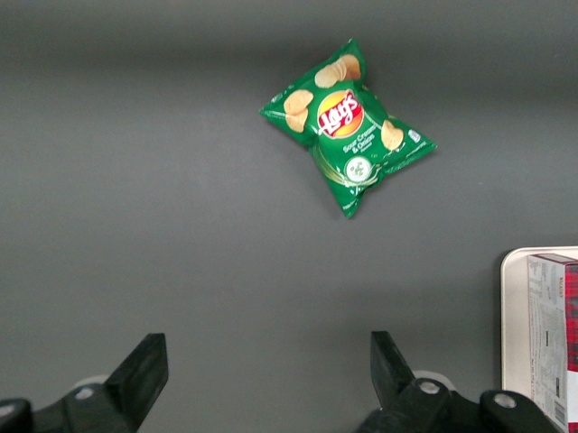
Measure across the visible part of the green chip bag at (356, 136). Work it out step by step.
Real span ≈ 18.9 cm
Endpoints: (305, 74), (388, 175)
Span in the image = √((388 − 305)² + (175 − 74)²) = 131 px
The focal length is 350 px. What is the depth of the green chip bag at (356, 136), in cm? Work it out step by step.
Distance = focal length × real span ÷ span in the image = 350 × 18.9 ÷ 131 = 50.5 cm
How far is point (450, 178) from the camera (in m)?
0.549
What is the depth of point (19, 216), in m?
0.580
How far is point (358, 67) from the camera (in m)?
0.488
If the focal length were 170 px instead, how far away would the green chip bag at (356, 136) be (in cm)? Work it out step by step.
Distance = focal length × real span ÷ span in the image = 170 × 18.9 ÷ 131 = 24.5 cm
